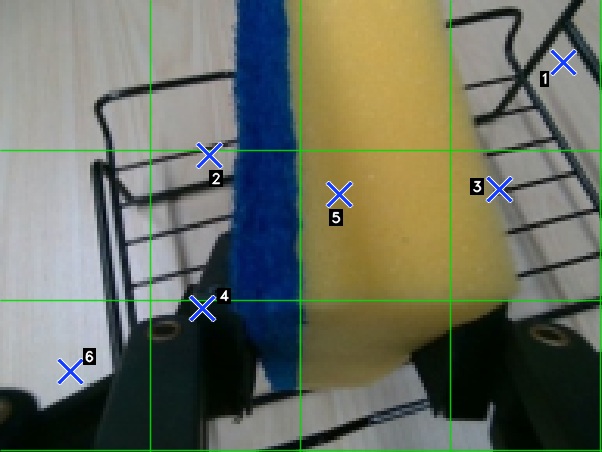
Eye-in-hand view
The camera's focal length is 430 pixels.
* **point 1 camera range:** 0.25 metres.
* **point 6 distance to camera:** 0.19 metres.
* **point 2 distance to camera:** 0.23 metres.
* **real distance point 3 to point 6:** 0.22 metres.
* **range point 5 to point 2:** 0.18 metres.
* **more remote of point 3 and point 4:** Point 3.
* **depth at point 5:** 0.06 metres.
